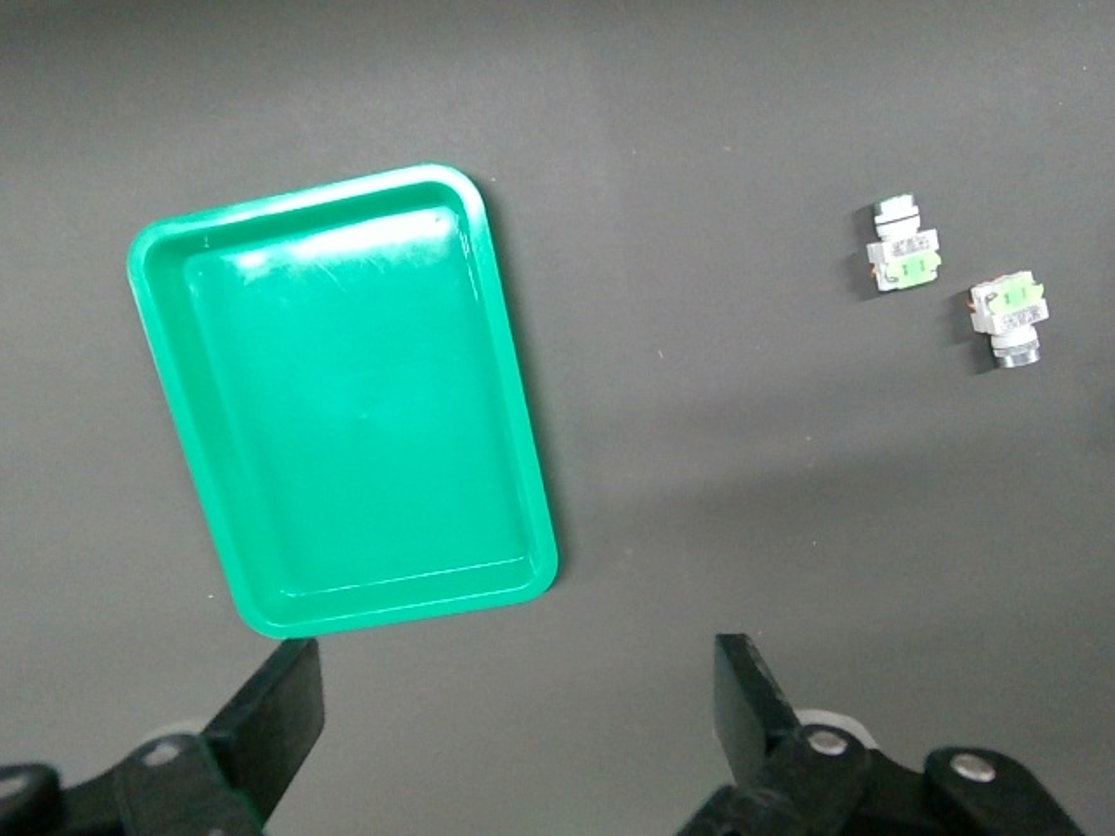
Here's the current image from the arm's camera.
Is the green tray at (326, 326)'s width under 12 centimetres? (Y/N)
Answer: N.
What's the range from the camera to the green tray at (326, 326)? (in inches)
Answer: About 20.2 inches.
